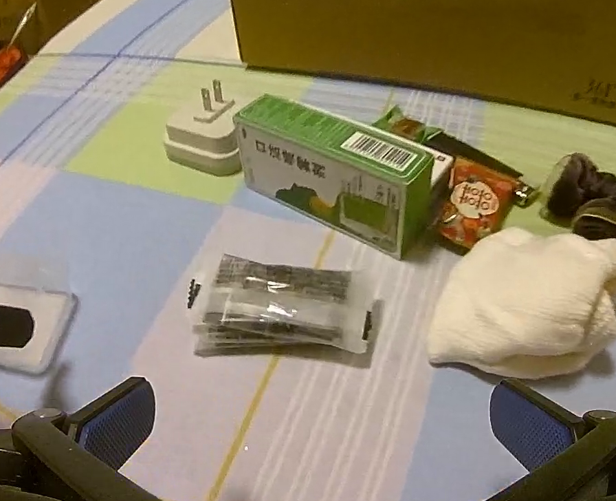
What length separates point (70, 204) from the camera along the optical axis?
1.087ft

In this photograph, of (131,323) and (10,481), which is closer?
(10,481)

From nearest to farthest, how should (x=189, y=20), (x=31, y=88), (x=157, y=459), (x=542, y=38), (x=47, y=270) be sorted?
(x=157, y=459), (x=47, y=270), (x=542, y=38), (x=31, y=88), (x=189, y=20)

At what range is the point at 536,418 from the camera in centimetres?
10.0

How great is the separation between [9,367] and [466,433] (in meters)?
0.238

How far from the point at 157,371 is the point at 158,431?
33 mm

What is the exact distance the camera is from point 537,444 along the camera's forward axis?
3.87 inches

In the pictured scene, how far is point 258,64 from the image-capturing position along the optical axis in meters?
0.428

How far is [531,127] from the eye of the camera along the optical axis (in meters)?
0.358

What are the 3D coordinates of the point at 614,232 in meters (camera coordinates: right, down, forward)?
(0.174, -0.011, 0.257)

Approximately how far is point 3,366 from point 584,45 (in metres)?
0.433

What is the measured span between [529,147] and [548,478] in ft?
1.055

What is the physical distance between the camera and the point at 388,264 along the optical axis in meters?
0.280

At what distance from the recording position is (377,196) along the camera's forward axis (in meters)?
0.257

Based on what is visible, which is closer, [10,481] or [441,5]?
[10,481]

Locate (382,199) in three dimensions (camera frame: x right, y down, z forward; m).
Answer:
(0.037, -0.025, 0.257)

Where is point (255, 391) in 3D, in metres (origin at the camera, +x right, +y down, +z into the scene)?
(-0.025, 0.065, 0.233)

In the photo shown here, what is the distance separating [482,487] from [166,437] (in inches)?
5.58

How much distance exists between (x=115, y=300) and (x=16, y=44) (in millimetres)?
1155

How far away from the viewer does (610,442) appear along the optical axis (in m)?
0.074

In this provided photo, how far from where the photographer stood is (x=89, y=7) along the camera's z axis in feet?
4.118

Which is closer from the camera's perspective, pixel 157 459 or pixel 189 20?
pixel 157 459

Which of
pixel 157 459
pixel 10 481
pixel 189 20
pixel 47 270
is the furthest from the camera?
pixel 189 20
